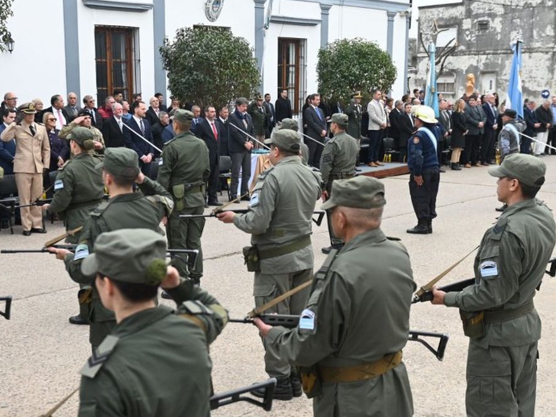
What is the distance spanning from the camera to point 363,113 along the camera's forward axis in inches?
823

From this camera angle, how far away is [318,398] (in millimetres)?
3849

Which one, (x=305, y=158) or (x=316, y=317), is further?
(x=305, y=158)

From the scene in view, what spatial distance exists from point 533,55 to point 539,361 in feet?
124

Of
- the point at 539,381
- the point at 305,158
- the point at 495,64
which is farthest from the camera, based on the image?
the point at 495,64

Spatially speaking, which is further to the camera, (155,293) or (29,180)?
(29,180)

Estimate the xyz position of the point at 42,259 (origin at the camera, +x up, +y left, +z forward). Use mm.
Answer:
(-699, 3211, 10994)

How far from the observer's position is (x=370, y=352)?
369 centimetres

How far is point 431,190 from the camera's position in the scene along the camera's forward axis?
41.7ft

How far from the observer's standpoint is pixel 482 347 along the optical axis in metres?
4.75

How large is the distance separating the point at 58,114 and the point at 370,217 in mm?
11891

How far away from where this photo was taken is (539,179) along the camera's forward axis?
15.8ft

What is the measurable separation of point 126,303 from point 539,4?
140 feet

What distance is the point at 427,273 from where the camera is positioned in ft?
33.5

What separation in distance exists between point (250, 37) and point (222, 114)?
218 inches

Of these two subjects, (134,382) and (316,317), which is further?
(316,317)

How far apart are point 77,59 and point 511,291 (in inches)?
565

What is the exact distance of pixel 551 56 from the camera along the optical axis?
41.3 meters

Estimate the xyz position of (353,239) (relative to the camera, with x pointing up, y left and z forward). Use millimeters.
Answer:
(-147, -360, 3807)

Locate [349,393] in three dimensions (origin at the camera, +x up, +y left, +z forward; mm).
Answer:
(-869, -333, 3717)

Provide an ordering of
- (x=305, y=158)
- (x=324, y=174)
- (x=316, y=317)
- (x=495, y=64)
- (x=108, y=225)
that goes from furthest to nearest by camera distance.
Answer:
(x=495, y=64)
(x=324, y=174)
(x=305, y=158)
(x=108, y=225)
(x=316, y=317)

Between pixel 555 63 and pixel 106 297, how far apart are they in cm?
4187

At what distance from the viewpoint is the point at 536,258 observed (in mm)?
4686
